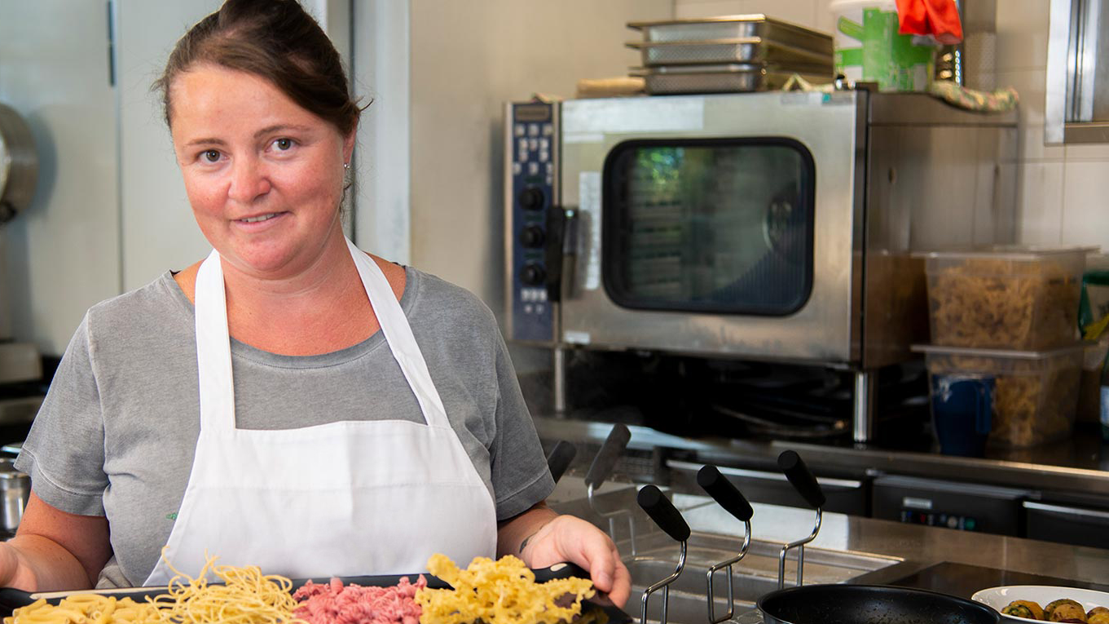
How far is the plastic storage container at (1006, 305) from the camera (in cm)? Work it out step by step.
Endpoints: (926, 300), (1080, 297)
Real span ≈ 34.7 cm
Apparent span = √((1080 - 926)² + (300 - 297)²) = 154 px
Focal length ≈ 1300 px
Distance = focal length · real span / apparent span = 1300 · 34.7 / 154 = 292.9 cm
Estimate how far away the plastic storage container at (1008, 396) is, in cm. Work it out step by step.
Endpoints: (912, 348), (1084, 348)
Real span ≈ 38.7 cm
Apparent span = 1084 - 912 = 172 px
Distance = focal length · real span / apparent span = 1300 · 38.7 / 172 = 292.5 cm
